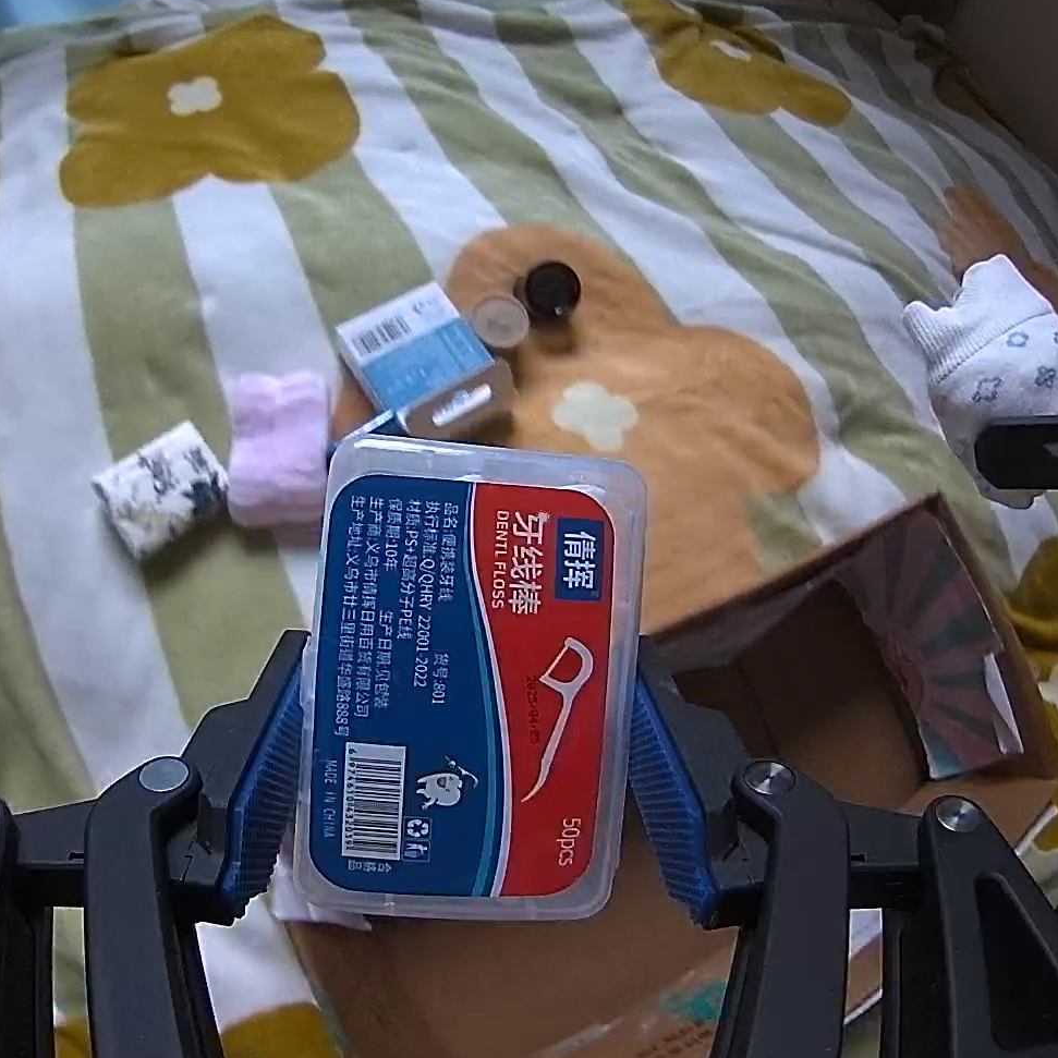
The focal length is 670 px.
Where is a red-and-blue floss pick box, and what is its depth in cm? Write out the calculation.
Pixel: (470, 666)
Endpoints: (305, 668), (631, 697)
Size in the image = √((631 − 305)² + (697 − 668)²) = 327 px
Actual size ≈ 5.3 cm
Depth = focal length × actual size / size in the image = 670 × 5.3 / 327 = 10.9 cm
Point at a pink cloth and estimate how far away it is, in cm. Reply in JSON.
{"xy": [277, 474], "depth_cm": 32.9}
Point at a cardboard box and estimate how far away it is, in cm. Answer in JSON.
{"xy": [512, 1054], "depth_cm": 22.7}
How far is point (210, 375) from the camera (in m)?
0.37
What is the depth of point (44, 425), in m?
0.33
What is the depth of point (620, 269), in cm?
44.6
